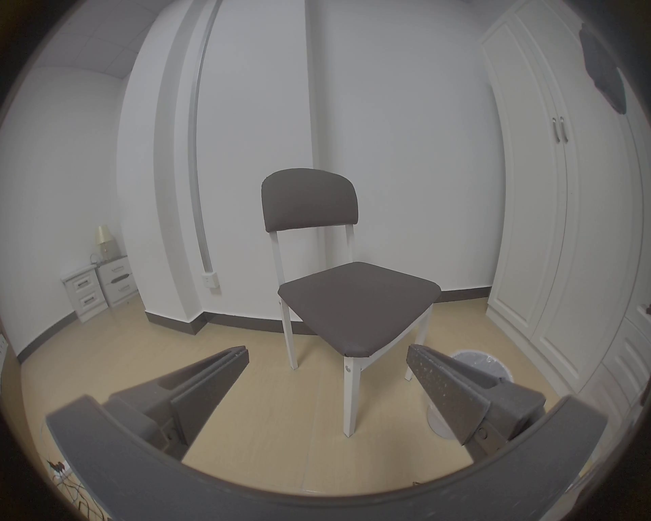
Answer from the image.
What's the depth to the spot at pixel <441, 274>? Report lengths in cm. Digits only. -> 104.7
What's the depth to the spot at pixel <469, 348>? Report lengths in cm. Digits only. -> 67.4
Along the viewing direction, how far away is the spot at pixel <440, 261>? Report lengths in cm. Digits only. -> 102.1
